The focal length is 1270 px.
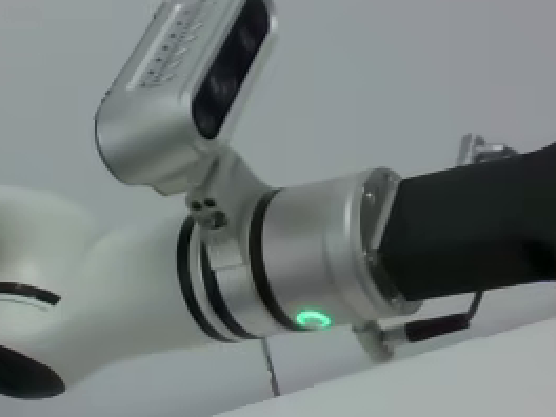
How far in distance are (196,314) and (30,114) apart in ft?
1.062

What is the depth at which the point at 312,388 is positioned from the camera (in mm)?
864

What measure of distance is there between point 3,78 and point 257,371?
26.2 cm

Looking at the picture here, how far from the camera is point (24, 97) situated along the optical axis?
2.719ft

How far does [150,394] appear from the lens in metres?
0.862

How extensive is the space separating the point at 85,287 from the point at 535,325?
40.9 cm

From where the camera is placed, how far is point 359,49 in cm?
86.3

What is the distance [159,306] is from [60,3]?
332 millimetres

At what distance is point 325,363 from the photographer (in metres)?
0.878

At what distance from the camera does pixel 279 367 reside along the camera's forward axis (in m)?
0.874

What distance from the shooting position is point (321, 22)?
2.812ft

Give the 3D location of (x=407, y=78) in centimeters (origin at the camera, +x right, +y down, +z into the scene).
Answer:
(8.8, -8.8, 87.1)

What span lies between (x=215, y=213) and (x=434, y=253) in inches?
3.69

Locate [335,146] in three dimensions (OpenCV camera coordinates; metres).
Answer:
(0.039, -0.042, 0.867)

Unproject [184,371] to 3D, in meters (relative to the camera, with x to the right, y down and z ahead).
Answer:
(-0.064, 0.111, 0.865)

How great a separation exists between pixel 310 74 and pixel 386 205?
35.8 cm

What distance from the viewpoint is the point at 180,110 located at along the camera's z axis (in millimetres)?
481

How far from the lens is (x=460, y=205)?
1.604 ft
